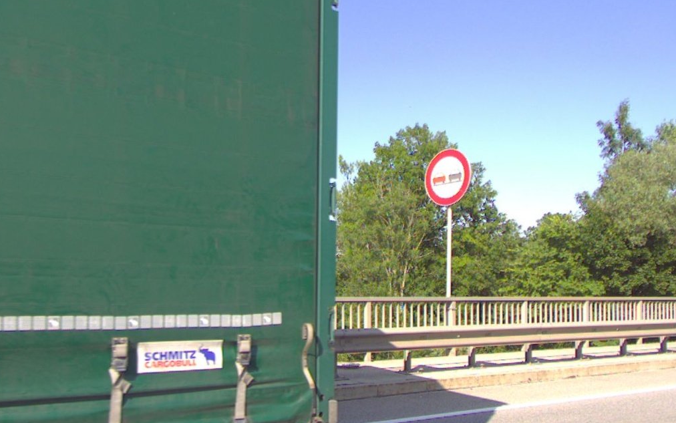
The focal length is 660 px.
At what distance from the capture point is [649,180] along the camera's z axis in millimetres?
41338

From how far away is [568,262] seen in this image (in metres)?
44.7

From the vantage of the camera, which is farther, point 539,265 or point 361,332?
point 539,265

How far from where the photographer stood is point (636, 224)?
41563 millimetres

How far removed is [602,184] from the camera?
146ft

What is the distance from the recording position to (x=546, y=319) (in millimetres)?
10931

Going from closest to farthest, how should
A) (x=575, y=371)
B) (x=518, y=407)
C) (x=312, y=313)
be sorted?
(x=312, y=313), (x=518, y=407), (x=575, y=371)

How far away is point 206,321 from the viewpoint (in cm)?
279

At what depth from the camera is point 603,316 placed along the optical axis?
11.9m

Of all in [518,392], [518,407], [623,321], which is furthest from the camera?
[623,321]

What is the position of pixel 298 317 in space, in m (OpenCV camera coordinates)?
(-0.19, 0.48, 3.09)

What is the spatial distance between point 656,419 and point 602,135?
50433 millimetres

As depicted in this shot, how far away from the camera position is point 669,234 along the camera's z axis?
43.9 meters

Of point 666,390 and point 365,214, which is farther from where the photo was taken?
point 666,390

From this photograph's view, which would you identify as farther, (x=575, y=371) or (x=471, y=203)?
(x=471, y=203)

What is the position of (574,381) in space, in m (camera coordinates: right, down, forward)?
(3.37, 2.37, 9.79)

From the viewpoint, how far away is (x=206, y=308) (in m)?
2.76

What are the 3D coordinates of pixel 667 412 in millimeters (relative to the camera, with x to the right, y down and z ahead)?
(3650, 2180, 7688)

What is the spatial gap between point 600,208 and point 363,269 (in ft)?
145

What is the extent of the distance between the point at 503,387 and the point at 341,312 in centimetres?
647

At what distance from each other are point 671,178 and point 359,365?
46.7 metres

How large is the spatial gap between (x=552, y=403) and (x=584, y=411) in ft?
1.51

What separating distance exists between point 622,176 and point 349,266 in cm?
4354
